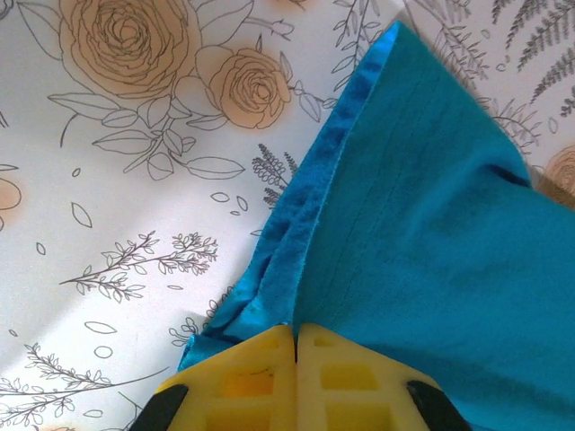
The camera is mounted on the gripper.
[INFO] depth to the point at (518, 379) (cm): 19.0
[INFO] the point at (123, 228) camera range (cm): 12.4
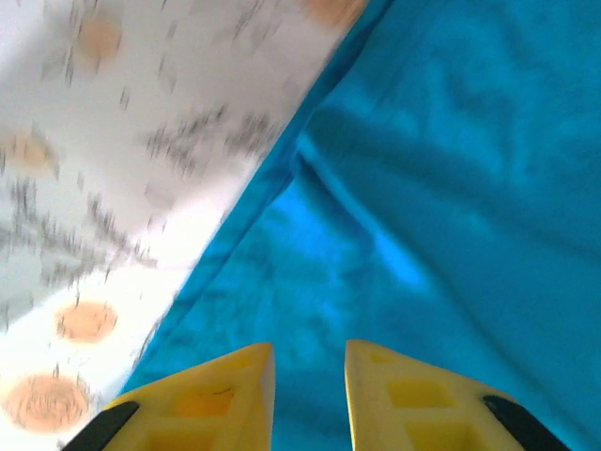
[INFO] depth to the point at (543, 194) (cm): 18.7
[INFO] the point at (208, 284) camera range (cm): 15.4
